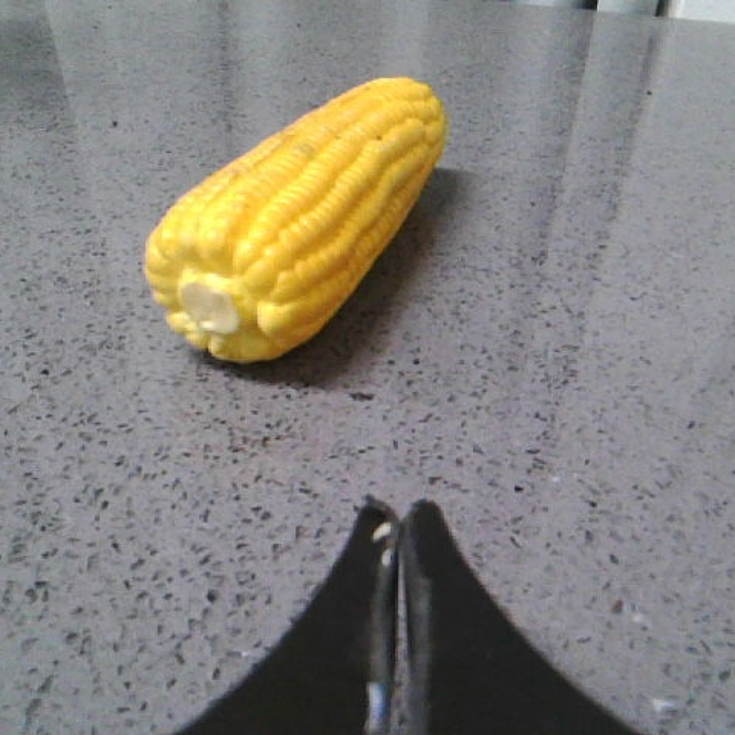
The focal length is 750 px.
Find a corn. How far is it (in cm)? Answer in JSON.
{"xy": [258, 256], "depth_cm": 18.4}
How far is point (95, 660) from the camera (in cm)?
14.1
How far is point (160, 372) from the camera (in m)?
0.207
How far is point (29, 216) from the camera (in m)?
0.270
